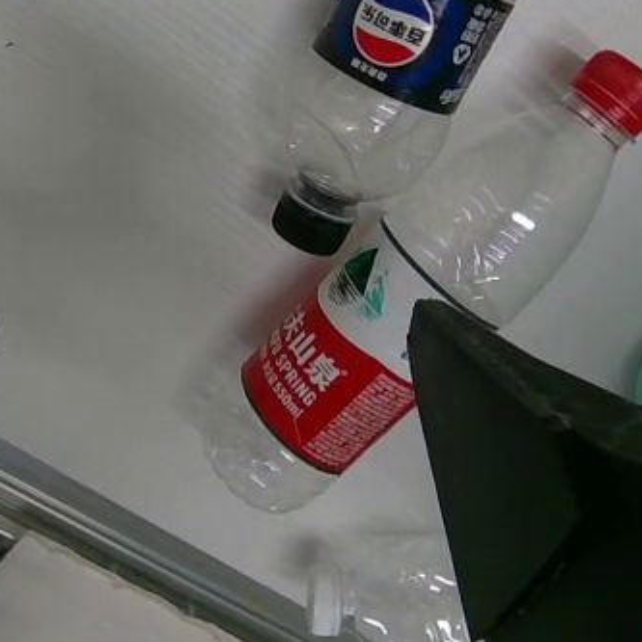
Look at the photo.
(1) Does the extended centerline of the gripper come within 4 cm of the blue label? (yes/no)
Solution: No
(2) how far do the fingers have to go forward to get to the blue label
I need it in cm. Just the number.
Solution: 11.9
